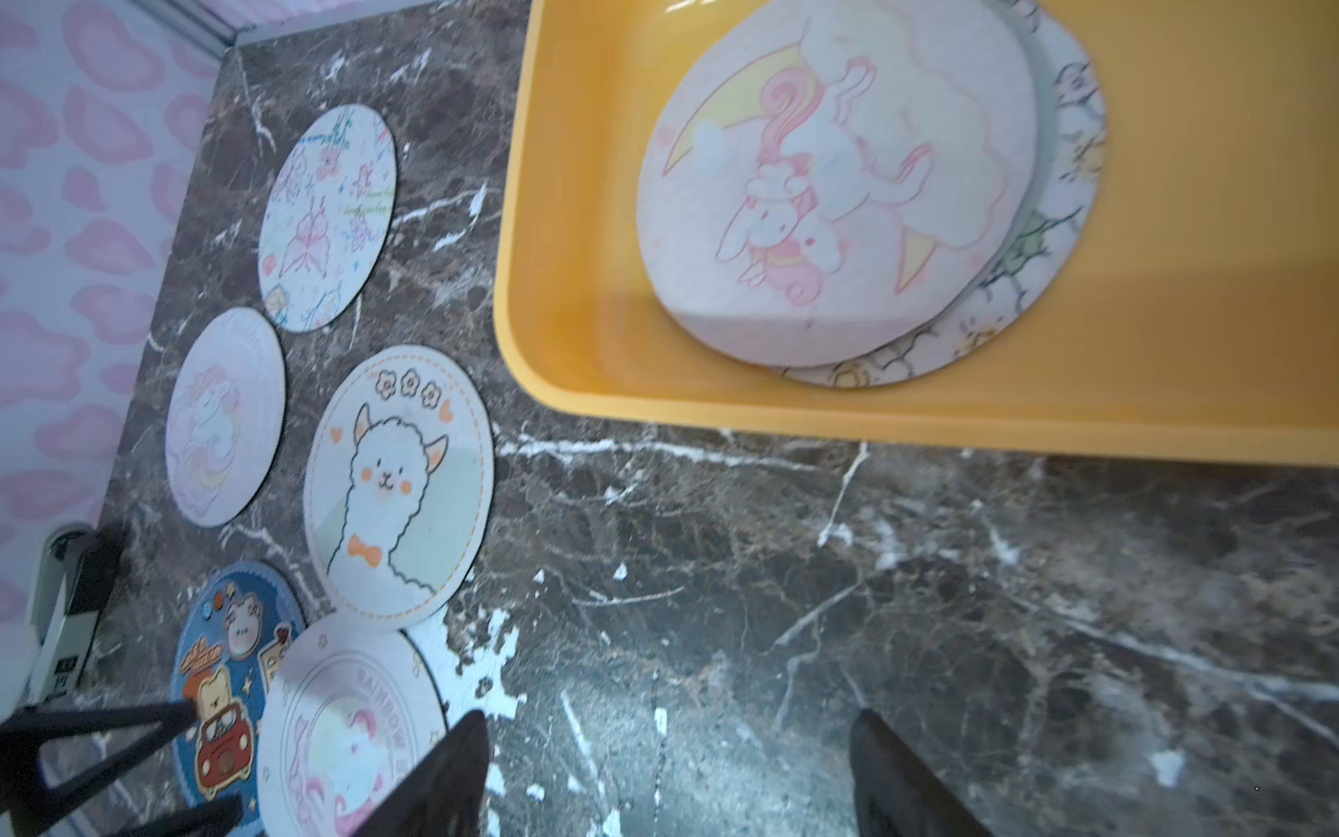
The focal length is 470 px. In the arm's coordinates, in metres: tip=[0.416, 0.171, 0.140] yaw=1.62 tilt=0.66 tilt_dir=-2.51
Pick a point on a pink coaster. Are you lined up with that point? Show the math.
Pink coaster: pixel (839, 164)
Spot straight below the gripper: (787, 559)
Error right in the image ≈ 0.025 m
Error up in the image ≈ 0.167 m
Image right, in the arm's axes = (cos(yaw), sin(yaw)) = (cos(1.62), sin(1.62)) = (-0.049, 0.999)
Image up, in the arm's axes = (-sin(yaw), cos(yaw)) = (-0.999, -0.049)
Move = error right * image right + error up * image up = 0.025 * (-0.049, 0.999) + 0.167 * (-0.999, -0.049) = (-0.168, 0.017) m
Target = tip + move = (0.416, 0.171) + (-0.168, 0.017) = (0.248, 0.188) m
Length of the move = sqrt((-0.168)^2 + 0.017^2) = 0.169 m
Lined up (within 0.02 m)? 0.169 >= 0.02, so no
